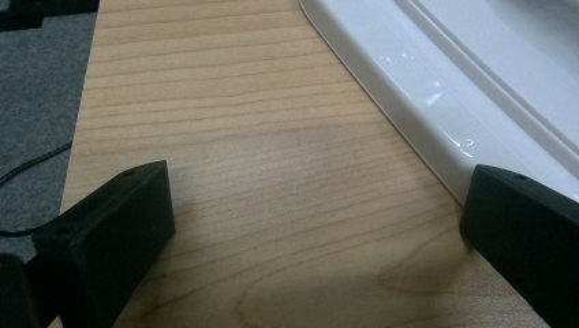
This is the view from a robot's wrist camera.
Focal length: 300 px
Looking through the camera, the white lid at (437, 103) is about 10.9 centimetres away.
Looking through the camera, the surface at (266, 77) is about 12.4 centimetres away.
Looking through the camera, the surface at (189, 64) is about 12.6 centimetres away.
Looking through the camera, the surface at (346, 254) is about 9.5 centimetres away.
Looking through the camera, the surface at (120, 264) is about 6.5 centimetres away.
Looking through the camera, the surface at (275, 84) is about 12.3 centimetres away.
